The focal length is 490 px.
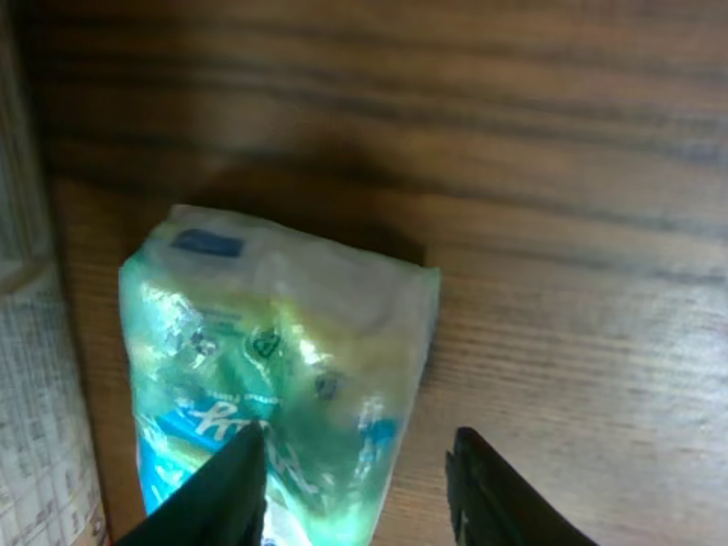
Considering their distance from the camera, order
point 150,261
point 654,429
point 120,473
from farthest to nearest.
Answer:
point 120,473, point 654,429, point 150,261

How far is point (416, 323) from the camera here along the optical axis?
0.077m

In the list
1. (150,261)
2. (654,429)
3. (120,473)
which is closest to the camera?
(150,261)

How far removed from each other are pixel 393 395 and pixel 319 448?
0.015 m

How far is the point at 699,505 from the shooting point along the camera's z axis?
0.109 metres

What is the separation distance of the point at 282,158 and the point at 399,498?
0.092 meters

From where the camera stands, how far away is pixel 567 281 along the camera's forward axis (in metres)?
0.088

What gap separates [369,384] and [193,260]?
3.3 centimetres

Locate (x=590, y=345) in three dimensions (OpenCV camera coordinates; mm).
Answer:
(43, 14, 94)

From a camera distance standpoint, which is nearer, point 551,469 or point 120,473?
point 551,469

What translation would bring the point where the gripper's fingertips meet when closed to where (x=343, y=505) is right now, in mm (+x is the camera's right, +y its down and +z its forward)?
(-2, 6, -11)

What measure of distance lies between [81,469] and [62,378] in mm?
31

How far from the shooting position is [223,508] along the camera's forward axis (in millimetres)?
67

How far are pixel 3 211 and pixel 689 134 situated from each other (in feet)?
0.348

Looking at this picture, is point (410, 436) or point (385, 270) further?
point (410, 436)

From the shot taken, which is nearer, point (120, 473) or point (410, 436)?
point (410, 436)

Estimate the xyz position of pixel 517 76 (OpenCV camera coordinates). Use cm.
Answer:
(2.3, -2.9, 7.4)

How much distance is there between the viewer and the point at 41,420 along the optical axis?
3.89 inches

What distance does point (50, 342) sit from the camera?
0.095m

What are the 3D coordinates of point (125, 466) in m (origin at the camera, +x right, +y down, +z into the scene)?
(-0.071, 0.057, 0.144)

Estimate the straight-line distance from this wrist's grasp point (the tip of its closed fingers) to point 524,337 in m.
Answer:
0.039

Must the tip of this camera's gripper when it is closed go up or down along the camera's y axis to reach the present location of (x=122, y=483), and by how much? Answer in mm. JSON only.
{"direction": "down", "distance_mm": 30}

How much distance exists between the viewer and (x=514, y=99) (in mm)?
75

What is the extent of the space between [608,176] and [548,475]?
0.071 metres

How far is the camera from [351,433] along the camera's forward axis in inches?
3.07

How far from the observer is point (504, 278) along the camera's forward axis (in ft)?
0.297

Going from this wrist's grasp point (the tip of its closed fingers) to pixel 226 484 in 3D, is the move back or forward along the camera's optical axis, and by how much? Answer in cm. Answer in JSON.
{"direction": "back", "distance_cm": 2.5}
